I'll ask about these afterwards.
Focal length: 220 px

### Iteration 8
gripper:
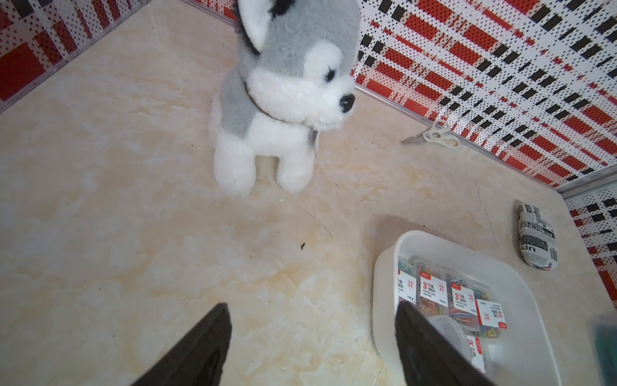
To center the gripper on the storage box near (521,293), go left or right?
right


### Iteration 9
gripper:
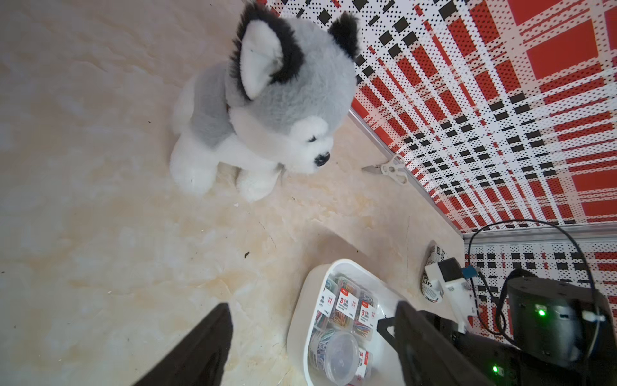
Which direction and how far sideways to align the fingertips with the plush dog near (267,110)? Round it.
left: 0.03 m


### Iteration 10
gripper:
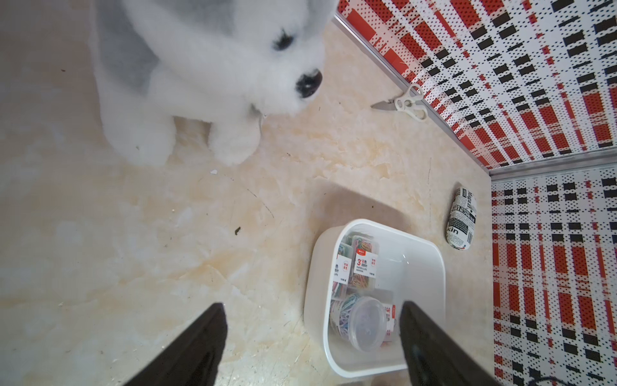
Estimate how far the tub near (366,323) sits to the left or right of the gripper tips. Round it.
right: 0.07 m

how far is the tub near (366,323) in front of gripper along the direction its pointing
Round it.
0.11 m

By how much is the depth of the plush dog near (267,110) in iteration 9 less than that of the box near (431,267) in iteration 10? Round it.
0.22 m

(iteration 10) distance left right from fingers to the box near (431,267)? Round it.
right: 0.20 m

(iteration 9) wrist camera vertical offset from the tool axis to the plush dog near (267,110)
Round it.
up: 0.07 m

